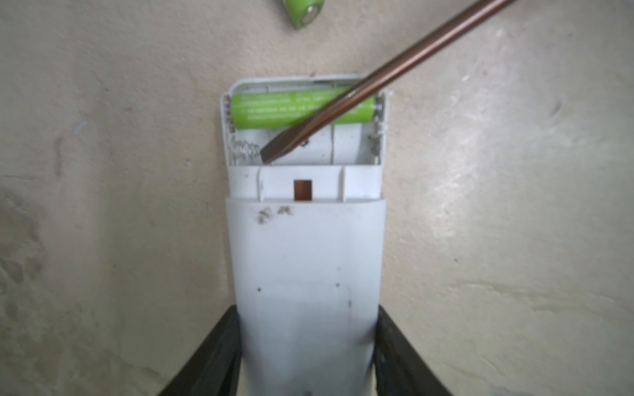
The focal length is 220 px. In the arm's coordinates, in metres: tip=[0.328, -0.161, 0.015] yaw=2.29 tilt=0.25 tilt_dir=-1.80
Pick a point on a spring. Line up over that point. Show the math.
Spring: at (245, 152)
Where the gripper would land: (302, 319)
Gap right in the image: about -0.019 m
Gap up in the image: about 0.065 m
Image right, in the arm's axes = (cos(yaw), sin(yaw)) = (cos(2.29), sin(2.29)) = (-0.659, 0.752)
Image up, in the arm's axes = (-sin(yaw), cos(yaw)) = (-0.752, -0.659)
Move = gap right * image right + gap up * image up = -0.019 * (-0.659, 0.752) + 0.065 * (-0.752, -0.659) = (-0.036, -0.057) m
New position = tip + move = (0.328, -0.161) + (-0.036, -0.057) = (0.292, -0.218) m
Distance to move = sqrt((-0.036)^2 + (-0.057)^2) = 0.067 m
Lined up before the move (within 0.02 m)? 0.067 >= 0.02, so no
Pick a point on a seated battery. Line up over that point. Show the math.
Seated battery: at (267, 110)
Where the gripper would land: (302, 319)
Gap right in the image: about -0.009 m
Gap up in the image: about 0.078 m
Image right, in the arm's axes = (cos(yaw), sin(yaw)) = (cos(2.29), sin(2.29)) = (-0.659, 0.752)
Image up, in the arm's axes = (-sin(yaw), cos(yaw)) = (-0.752, -0.659)
Move = gap right * image right + gap up * image up = -0.009 * (-0.659, 0.752) + 0.078 * (-0.752, -0.659) = (-0.053, -0.058) m
New position = tip + move = (0.328, -0.161) + (-0.053, -0.058) = (0.275, -0.219) m
Distance to move = sqrt((-0.053)^2 + (-0.058)^2) = 0.079 m
Lined up before the move (within 0.02 m)? 0.079 >= 0.02, so no
